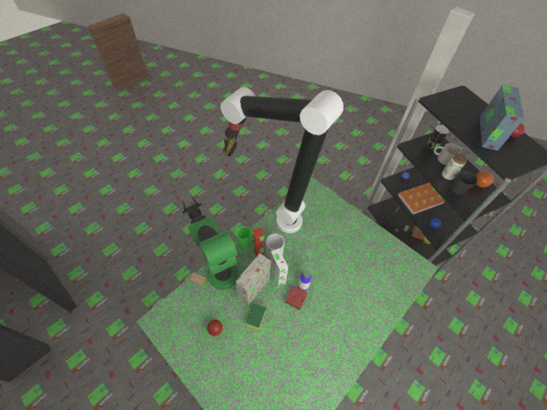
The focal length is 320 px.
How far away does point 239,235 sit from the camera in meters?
1.653

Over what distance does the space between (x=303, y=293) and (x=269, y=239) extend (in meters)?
0.301

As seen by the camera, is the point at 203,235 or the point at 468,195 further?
the point at 468,195

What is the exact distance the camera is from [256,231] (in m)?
1.467

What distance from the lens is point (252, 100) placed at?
4.041ft

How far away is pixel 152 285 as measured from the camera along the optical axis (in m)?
2.215

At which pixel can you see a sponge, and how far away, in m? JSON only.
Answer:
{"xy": [256, 316], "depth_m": 1.407}

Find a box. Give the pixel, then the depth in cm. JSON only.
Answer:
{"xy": [278, 267], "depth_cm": 137.9}

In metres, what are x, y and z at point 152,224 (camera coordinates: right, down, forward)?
(-0.934, 0.150, 2.497)

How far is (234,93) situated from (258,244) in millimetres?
670

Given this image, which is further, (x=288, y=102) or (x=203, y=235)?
(x=203, y=235)

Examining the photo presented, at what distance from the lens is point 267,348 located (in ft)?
4.475

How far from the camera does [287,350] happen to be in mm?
1362

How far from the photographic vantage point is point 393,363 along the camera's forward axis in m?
1.982

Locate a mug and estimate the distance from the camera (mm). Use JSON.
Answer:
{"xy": [243, 235], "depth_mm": 1672}

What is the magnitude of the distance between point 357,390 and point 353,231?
0.960m

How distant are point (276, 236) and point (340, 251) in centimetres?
33.7

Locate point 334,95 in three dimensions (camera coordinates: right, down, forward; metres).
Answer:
(0.202, -0.362, 1.069)

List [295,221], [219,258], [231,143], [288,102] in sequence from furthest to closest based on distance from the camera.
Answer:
[295,221]
[231,143]
[219,258]
[288,102]

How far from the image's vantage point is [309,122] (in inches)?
42.44
